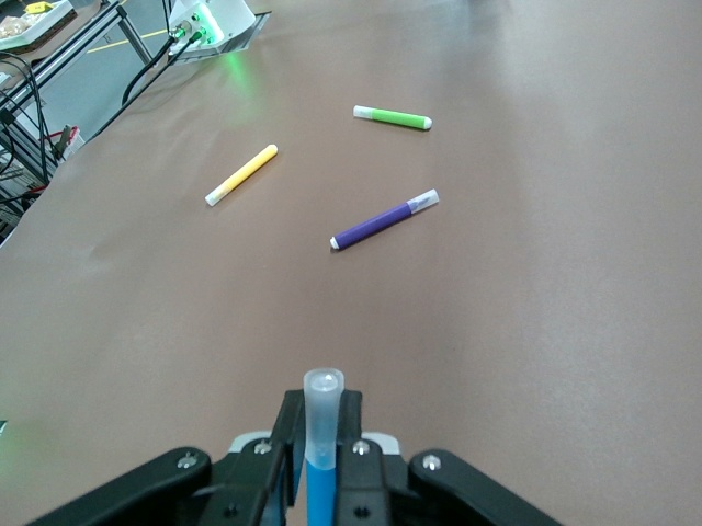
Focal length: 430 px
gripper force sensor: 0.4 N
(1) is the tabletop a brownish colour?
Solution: yes, it is
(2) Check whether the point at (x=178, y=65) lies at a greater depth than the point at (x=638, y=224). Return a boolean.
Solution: True
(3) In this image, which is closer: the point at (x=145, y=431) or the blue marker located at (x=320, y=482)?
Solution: The blue marker located at (x=320, y=482).
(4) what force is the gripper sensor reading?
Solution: 0.4 N
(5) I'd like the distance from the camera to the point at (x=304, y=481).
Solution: Around 0.323 meters.
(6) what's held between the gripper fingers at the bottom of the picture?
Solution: a blue marker
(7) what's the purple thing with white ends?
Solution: it's a marker lying on the table.
